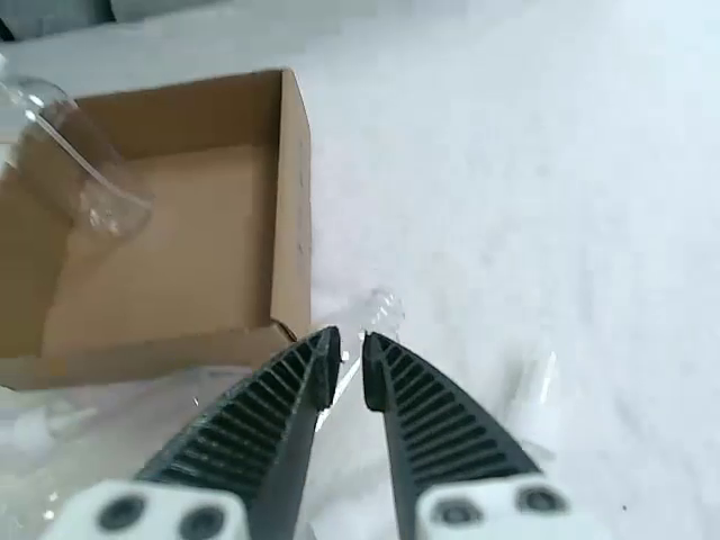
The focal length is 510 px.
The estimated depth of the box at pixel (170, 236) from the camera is 0.355 meters.
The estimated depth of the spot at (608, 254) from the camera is 0.309 meters.
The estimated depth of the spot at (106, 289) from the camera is 0.338 meters.
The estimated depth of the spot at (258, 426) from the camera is 0.097 meters.
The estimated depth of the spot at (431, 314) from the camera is 0.302 meters.
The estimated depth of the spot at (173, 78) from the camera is 0.440 meters.
